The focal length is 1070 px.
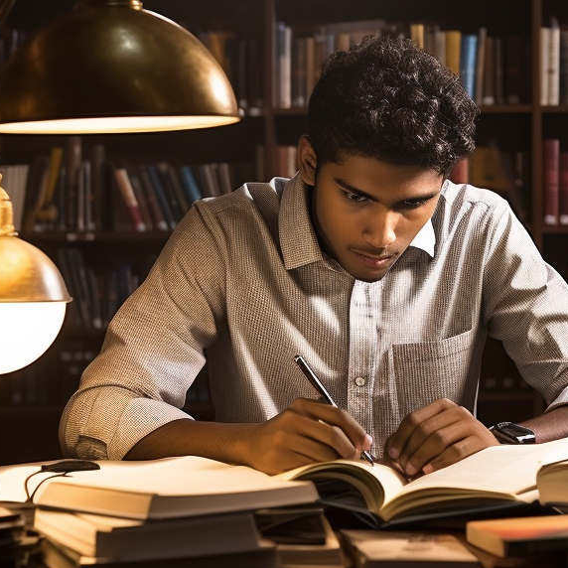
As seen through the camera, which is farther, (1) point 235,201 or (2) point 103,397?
(1) point 235,201

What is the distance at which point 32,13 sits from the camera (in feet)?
11.8

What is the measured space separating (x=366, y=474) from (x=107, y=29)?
22.4 inches

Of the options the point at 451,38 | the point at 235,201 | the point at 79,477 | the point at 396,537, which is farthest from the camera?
the point at 451,38

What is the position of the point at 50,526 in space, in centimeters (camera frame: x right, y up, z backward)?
(-20, -21, -96)

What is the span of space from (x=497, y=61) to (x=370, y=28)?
16.4 inches

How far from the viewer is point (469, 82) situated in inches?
129

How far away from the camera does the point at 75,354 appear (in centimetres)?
348

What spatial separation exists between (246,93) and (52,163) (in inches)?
25.7

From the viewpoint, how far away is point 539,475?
104 cm

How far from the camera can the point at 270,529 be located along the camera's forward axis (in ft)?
3.19

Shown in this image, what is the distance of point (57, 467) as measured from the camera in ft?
4.25

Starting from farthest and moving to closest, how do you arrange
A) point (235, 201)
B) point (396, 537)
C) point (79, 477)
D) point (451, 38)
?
point (451, 38) > point (235, 201) > point (79, 477) > point (396, 537)

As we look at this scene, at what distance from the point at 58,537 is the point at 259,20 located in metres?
2.86

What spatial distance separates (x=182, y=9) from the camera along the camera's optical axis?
3.57 metres

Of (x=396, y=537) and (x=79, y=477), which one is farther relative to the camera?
(x=79, y=477)

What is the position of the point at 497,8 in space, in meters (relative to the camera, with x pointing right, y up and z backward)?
(0.69, 0.90, -3.43)

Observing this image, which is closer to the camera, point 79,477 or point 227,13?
point 79,477

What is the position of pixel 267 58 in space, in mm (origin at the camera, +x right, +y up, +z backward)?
(-50, 702, -3326)

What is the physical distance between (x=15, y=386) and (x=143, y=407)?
82.7 inches

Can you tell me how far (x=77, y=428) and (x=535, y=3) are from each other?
2.25 metres

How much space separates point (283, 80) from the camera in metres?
3.35

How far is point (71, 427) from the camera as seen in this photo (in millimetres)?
1544
